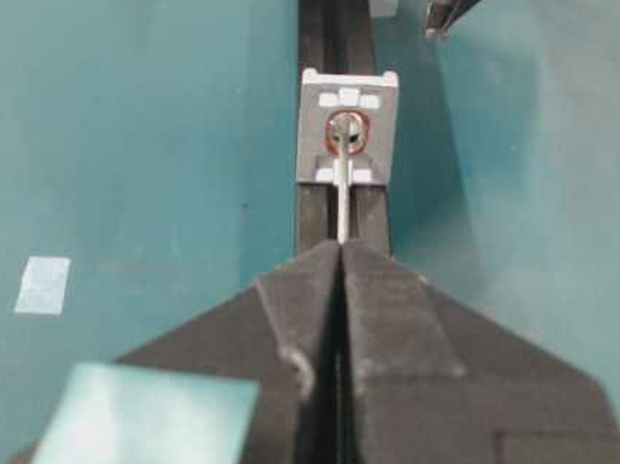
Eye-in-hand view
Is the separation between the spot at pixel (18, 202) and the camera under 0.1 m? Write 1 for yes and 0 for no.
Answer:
0
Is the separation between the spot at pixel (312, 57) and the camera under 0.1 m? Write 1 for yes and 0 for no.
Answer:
0
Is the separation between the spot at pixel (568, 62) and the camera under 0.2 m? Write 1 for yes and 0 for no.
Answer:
0
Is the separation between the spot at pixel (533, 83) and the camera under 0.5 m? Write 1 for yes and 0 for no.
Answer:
1
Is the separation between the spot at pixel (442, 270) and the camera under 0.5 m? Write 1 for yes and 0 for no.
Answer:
1
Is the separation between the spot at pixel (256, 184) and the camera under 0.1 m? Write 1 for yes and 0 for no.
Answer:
0
